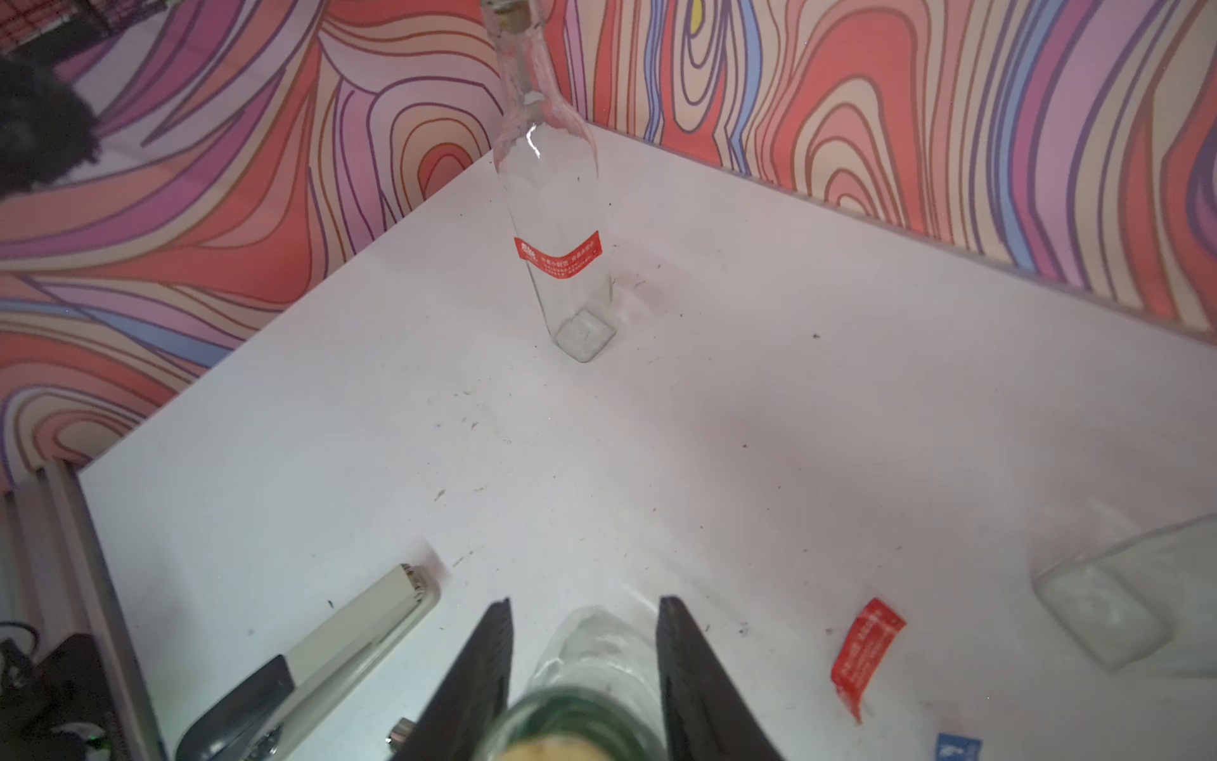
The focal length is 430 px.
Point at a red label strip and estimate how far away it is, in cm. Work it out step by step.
Pixel: (866, 642)
Endpoints: (843, 701), (887, 605)
Apparent size = sqrt((887 - 843)**2 + (701 - 605)**2) = 106 px
Real size ~ 6.3 cm
Depth = focal length * real size / apparent size = 430 * 6.3 / 106 = 25.6 cm
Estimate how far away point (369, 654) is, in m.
0.30
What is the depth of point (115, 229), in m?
0.41
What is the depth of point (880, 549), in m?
0.30
